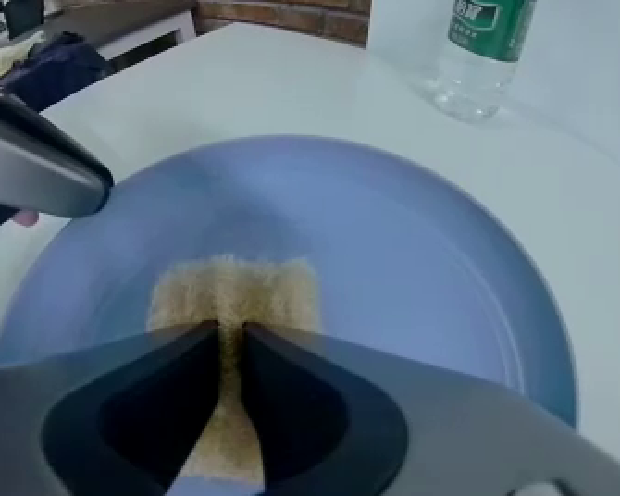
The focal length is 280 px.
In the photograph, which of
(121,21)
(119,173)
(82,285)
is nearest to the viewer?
(82,285)

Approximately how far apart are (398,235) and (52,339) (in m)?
0.19

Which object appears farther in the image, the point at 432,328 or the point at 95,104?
the point at 95,104

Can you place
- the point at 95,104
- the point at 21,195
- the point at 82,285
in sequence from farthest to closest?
the point at 95,104 → the point at 82,285 → the point at 21,195

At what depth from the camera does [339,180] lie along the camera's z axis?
16.3 centimetres

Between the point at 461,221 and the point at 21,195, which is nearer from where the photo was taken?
the point at 21,195

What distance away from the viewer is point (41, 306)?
0.10 m

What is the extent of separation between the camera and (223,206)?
0.16m

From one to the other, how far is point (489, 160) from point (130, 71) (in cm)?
42.7

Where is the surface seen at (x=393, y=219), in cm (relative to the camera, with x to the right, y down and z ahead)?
(4.6, -1.5, 15.8)

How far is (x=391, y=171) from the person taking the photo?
154 millimetres

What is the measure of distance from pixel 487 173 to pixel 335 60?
213 mm

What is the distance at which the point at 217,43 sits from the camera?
12.63 inches

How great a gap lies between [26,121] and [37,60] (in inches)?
24.29

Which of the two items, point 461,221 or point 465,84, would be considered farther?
point 465,84

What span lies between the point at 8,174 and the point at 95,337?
0.301 feet

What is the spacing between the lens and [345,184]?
163 millimetres

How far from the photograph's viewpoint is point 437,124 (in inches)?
9.11

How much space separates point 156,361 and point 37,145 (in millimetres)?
113

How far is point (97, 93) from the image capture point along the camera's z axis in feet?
0.80

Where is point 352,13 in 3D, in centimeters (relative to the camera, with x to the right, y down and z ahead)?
(11.0, -43.6, 43.2)

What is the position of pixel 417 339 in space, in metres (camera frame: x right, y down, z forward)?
(0.051, 0.044, 0.137)

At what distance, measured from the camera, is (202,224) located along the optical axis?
15.6cm
